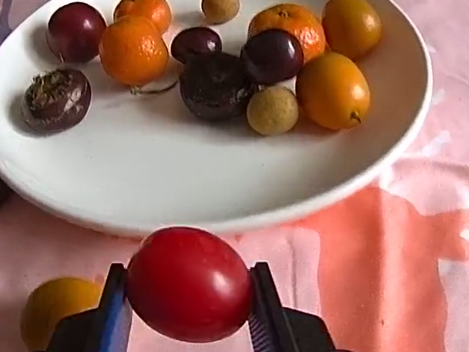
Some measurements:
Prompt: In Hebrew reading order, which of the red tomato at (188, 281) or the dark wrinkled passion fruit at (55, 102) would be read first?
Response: the red tomato

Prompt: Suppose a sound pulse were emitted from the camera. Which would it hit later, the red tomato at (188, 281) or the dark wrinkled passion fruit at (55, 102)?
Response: the dark wrinkled passion fruit

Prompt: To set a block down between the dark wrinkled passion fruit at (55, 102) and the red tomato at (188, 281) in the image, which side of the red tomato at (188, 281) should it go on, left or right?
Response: left

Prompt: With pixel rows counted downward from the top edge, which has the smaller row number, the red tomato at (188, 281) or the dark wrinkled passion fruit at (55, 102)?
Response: the dark wrinkled passion fruit

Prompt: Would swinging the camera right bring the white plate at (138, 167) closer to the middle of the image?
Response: no

